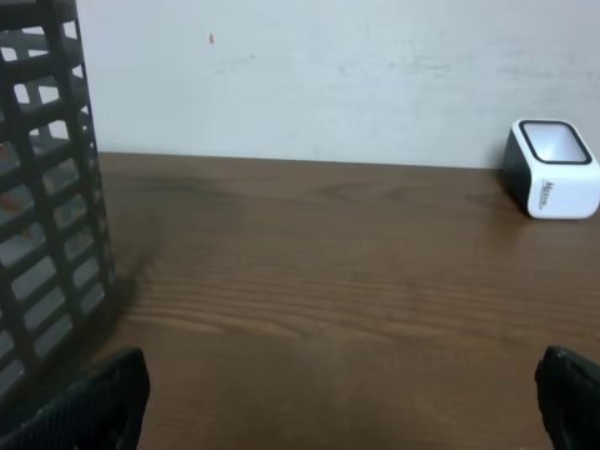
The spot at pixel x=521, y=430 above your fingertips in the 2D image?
no
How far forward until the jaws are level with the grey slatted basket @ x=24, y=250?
about 114 millimeters
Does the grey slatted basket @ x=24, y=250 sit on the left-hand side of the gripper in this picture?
yes
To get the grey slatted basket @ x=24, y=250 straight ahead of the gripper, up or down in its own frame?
down
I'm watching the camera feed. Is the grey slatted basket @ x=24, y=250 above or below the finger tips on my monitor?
above
